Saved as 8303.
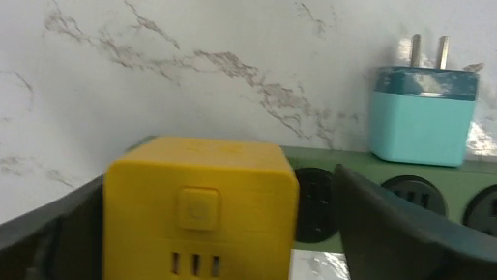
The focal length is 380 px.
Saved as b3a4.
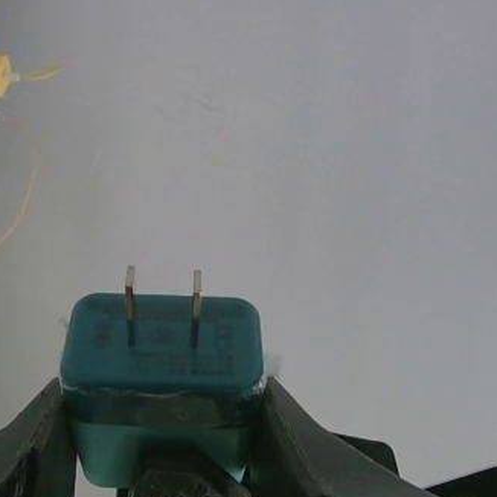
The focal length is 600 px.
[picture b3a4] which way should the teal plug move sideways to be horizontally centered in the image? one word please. right
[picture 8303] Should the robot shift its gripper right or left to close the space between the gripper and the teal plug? right
